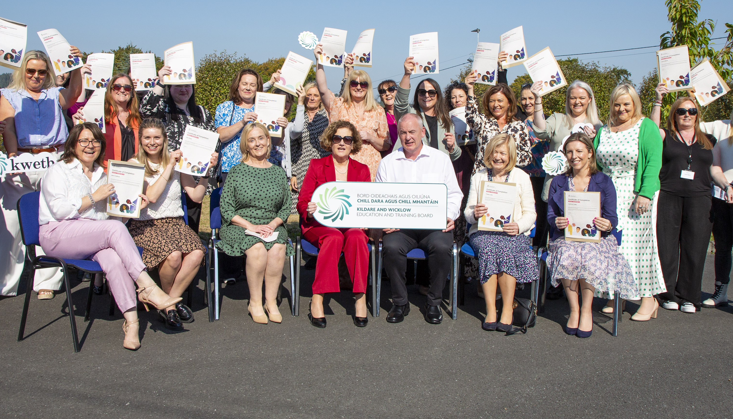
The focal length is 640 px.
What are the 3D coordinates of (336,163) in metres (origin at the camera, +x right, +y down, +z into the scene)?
(-0.26, -0.40, 5.65)

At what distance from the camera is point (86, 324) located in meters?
5.02

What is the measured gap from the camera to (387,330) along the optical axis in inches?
199

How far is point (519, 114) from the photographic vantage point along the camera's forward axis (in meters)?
6.67

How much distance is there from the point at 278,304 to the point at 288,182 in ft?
3.53

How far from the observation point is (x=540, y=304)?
578 centimetres

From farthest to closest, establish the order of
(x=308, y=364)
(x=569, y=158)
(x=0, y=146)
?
(x=0, y=146) > (x=569, y=158) > (x=308, y=364)

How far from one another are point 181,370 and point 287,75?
3.02m

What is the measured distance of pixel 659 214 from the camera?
18.9 ft

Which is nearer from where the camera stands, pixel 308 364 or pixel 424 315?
pixel 308 364

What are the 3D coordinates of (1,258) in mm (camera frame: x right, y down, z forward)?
(-3272, 435, 5670)

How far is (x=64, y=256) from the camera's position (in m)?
4.65

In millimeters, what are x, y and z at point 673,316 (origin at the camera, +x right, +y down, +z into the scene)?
(2635, 915, 5708)

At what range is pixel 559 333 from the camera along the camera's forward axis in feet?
16.8

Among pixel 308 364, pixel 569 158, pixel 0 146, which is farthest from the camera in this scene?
pixel 0 146

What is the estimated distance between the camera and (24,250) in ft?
19.3

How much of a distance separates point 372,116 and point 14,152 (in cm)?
323

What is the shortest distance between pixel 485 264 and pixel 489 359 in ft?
3.18

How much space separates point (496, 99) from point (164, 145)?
10.3 feet

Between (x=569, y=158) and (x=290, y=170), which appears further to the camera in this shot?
(x=290, y=170)

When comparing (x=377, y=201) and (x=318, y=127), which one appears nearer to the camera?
(x=377, y=201)

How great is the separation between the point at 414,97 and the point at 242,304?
108 inches

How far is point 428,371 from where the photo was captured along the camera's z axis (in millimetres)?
4129
